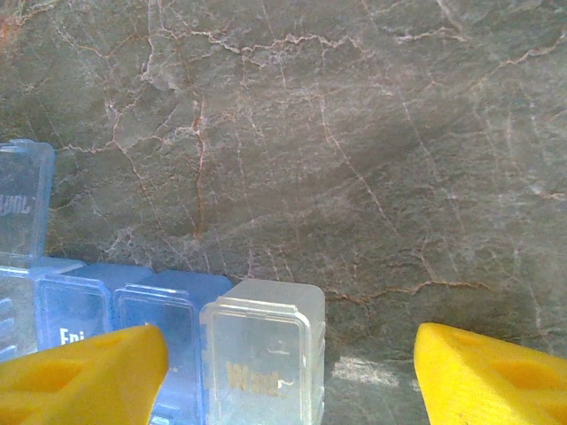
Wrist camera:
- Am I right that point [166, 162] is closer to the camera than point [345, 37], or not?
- Nope.
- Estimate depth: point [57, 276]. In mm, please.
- Roughly 104 mm.
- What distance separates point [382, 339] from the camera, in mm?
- Roughly 97 mm.
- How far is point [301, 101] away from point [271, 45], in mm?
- Roughly 18 mm.
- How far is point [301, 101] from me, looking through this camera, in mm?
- Roughly 94 mm.
